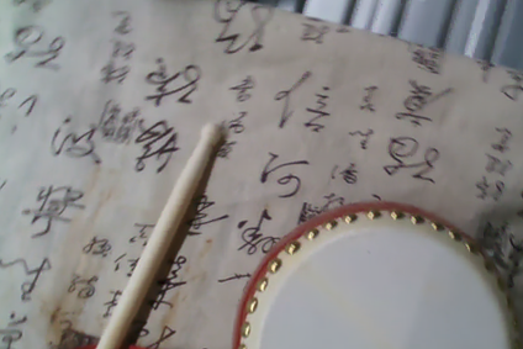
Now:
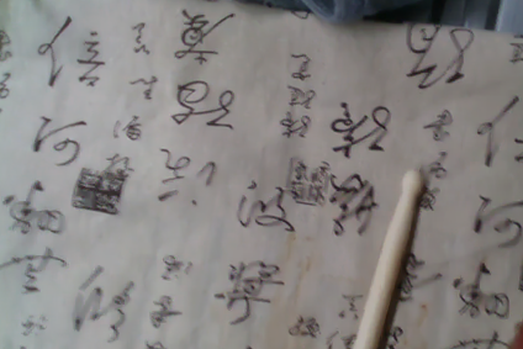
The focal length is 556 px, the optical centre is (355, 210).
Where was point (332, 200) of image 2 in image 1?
[137, 141]
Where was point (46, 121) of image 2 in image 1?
out of view
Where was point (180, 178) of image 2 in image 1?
[4, 106]
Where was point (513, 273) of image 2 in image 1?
[290, 220]
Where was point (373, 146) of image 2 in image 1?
[182, 99]
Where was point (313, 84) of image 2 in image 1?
[133, 39]
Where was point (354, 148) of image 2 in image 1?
[165, 99]
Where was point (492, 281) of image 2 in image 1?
[271, 226]
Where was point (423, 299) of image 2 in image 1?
[210, 234]
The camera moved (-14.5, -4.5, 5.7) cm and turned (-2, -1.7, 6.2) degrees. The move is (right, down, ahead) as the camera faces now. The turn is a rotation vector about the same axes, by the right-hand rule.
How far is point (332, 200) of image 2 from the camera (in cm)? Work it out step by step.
Same point in image 1: (137, 141)
Lens distortion: small
With the camera's turn undone = (137, 141) rotated by (2, 1.7, -6.2) degrees = (148, 145)
Shift in x = 148 - 332 = -184 px
Pixels from centre = 148 - 355 = -207 px
Depth = (focal length * move right - pixels from centre * move ahead) / shift = (556 * (-14.5) - (-207) * 5.7) / (-184) = (-8062 - (-1179.9)) / (-184) = -6882.1 / (-184) = 37.4 cm
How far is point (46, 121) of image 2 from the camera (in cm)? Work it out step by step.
Same point in image 1: out of view, so can't triangulate
Estimated depth ≈ 38.0 cm
